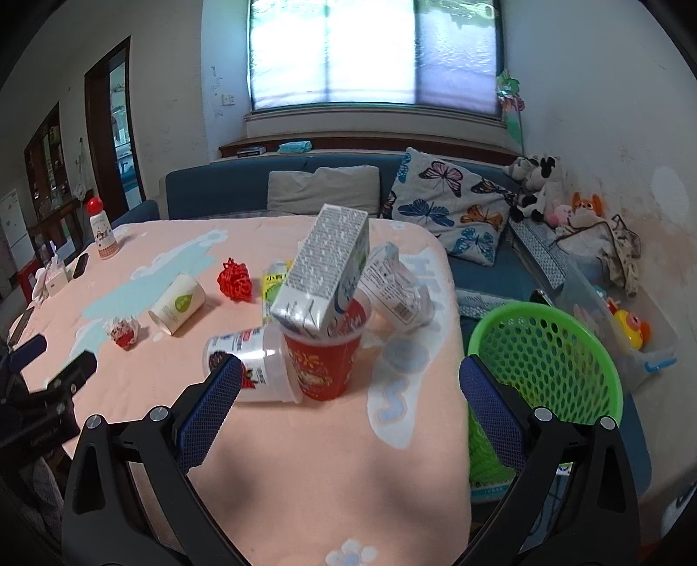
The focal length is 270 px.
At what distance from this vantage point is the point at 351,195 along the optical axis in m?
1.240

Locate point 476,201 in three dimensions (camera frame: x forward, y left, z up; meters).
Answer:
(1.117, -0.585, 0.368)

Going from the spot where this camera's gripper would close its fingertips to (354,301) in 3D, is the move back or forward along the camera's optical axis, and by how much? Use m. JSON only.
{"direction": "forward", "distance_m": 0.116}

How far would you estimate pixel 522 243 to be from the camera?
41.76 inches

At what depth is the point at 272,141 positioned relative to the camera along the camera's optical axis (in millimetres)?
1516

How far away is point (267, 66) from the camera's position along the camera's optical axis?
160.3 centimetres

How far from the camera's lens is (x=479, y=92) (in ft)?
4.912

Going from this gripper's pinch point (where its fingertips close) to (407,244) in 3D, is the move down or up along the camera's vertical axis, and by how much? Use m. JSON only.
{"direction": "up", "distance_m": 0.112}

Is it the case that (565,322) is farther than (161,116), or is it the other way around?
(161,116)

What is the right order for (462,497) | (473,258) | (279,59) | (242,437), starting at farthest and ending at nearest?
(279,59), (473,258), (242,437), (462,497)

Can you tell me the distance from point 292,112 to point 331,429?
7.018ft

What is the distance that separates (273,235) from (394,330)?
38.6 cm

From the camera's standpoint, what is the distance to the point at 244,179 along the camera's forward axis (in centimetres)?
136.2

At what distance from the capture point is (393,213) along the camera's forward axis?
1204mm

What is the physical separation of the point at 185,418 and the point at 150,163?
2.292 meters

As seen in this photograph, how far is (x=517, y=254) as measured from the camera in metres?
1.137

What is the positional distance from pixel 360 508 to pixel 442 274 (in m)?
0.399

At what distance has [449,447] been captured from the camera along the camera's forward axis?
0.219 meters

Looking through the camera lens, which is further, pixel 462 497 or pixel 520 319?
pixel 520 319

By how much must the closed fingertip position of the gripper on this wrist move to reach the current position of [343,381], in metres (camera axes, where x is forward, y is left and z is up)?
(0.129, 0.009, -0.065)

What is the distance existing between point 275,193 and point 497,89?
1.375 m

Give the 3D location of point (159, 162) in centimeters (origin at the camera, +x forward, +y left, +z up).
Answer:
(149.4, 144.9, 89.1)

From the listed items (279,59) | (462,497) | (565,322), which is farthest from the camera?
(279,59)

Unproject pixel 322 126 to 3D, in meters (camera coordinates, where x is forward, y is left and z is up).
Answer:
(1.792, 0.218, 1.175)

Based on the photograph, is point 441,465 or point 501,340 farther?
point 501,340

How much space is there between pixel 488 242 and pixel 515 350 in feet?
2.630

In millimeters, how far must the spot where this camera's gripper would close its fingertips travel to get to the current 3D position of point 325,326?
60
